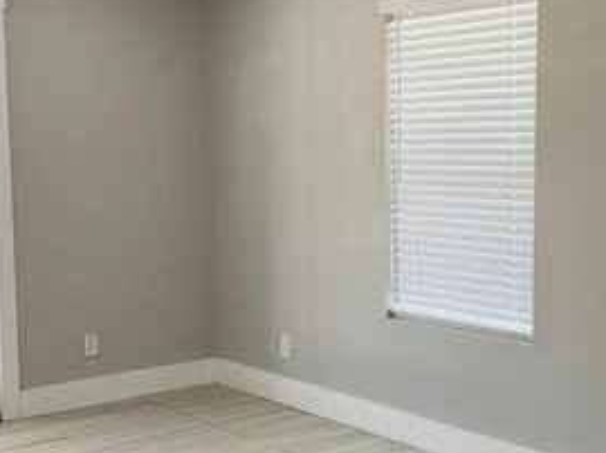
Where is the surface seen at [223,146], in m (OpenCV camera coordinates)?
(-0.48, -0.48, 6.18)

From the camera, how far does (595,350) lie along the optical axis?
4083 millimetres

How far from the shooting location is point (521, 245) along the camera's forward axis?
4.40 m

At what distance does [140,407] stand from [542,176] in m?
2.78

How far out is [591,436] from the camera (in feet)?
13.5

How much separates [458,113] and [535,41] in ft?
1.77

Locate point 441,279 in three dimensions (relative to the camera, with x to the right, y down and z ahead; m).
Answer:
(0.65, 0.25, 4.83)

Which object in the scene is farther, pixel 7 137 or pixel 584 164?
pixel 7 137

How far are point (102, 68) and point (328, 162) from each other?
1.45 m

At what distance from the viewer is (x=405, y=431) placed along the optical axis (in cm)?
503

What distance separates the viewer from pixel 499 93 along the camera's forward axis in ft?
14.6

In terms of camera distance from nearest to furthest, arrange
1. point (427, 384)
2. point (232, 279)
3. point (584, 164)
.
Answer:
point (584, 164)
point (427, 384)
point (232, 279)

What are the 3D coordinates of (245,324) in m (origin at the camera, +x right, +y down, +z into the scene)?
(-0.34, 0.58, 6.12)

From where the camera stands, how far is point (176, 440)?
518 centimetres

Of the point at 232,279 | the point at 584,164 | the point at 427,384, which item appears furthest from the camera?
the point at 232,279

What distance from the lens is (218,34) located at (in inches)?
241

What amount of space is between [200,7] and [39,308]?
202 cm

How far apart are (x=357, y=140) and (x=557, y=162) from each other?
1.30 m

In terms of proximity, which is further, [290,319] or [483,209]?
[290,319]

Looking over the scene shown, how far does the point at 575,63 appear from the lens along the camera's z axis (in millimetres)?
4083

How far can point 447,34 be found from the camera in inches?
183

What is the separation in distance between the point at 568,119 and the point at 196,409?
276cm

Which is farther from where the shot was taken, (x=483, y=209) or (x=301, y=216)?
(x=301, y=216)
